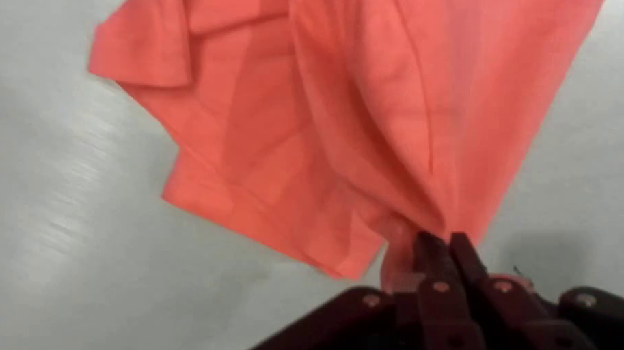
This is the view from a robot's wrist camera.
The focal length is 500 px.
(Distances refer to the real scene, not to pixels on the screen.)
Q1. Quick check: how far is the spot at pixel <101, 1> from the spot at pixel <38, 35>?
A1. 0.044m

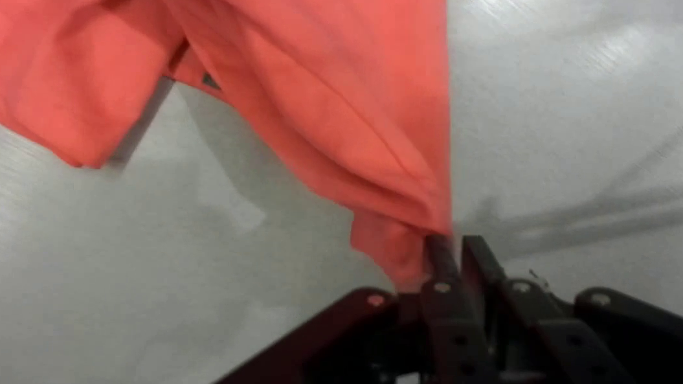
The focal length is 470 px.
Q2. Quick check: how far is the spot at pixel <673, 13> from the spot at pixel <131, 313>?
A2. 0.384m

